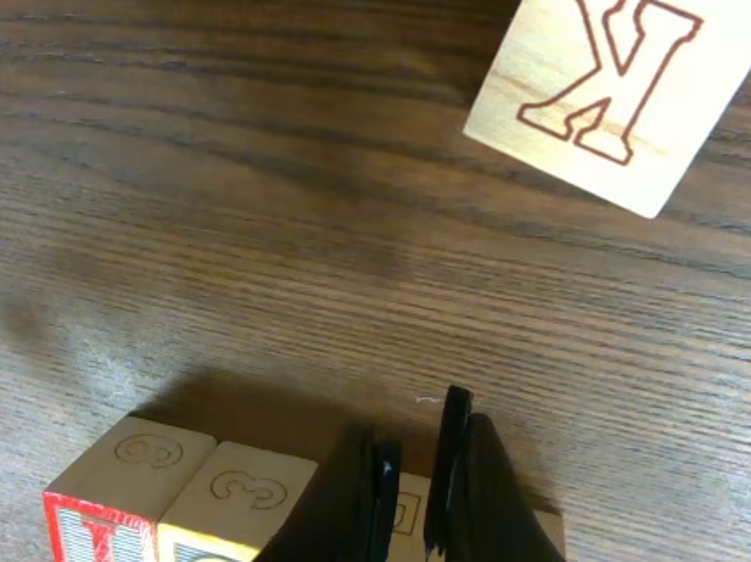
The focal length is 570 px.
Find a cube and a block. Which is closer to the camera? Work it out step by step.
Cube: pixel (226, 517), depth ≈ 12.8 cm
Block: pixel (634, 42), depth ≈ 7.4 cm
Comparison: 7.4 < 12.8
Closer: block
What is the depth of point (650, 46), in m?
0.073
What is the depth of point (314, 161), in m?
0.122
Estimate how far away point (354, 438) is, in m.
0.082
